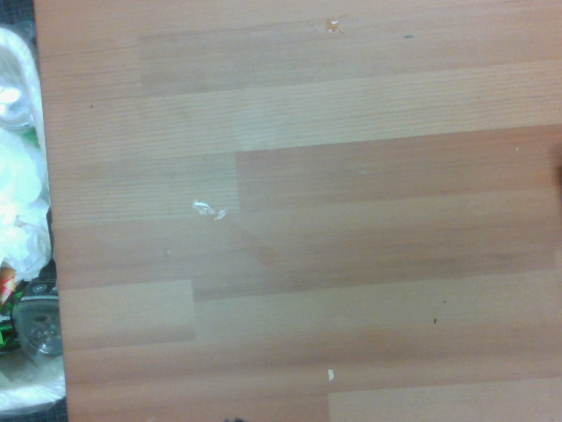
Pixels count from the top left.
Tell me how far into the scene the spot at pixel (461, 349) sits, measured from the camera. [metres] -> approximately 0.43m
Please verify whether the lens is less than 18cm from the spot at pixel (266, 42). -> no
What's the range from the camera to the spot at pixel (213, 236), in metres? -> approximately 0.43m
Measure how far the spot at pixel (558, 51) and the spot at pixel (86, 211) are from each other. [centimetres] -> approximately 34cm
